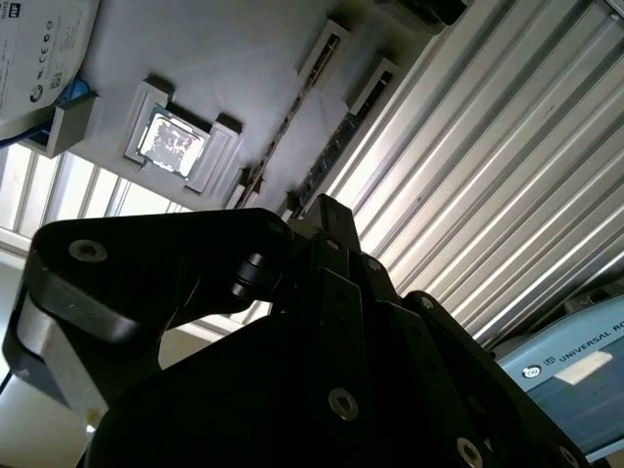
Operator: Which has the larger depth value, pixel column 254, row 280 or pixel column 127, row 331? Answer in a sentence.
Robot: In terms of distance to the camera, between pixel column 254, row 280 and pixel column 127, row 331 the larger belongs to pixel column 254, row 280.
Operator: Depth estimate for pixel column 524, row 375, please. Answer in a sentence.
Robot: The photo places pixel column 524, row 375 at a depth of 34.0 cm.
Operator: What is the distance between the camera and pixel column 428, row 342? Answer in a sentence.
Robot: Looking through the camera, pixel column 428, row 342 is about 8.9 cm away.
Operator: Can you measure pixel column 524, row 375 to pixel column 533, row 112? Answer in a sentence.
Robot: Between pixel column 524, row 375 and pixel column 533, row 112, the distance is 22.7 cm.
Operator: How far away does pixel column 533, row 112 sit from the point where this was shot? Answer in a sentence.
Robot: As far as I can tell, pixel column 533, row 112 is 25.7 cm from the camera.
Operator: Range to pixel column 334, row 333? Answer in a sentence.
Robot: Pixel column 334, row 333 lies at roughly 7.7 cm from the camera.
